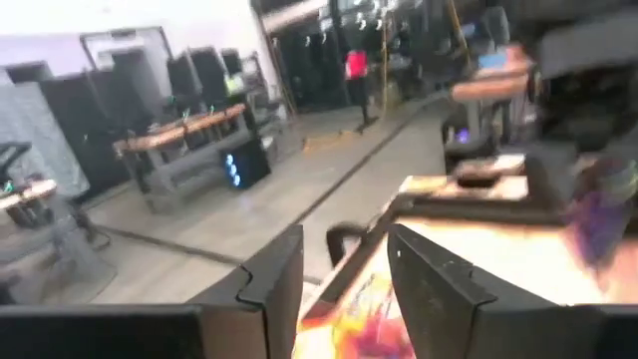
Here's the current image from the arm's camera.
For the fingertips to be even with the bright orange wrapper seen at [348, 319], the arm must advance 0.219 m.
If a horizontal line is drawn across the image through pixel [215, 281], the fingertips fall above it.
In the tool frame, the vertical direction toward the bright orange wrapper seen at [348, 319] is down.
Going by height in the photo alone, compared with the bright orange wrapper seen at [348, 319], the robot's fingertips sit higher.
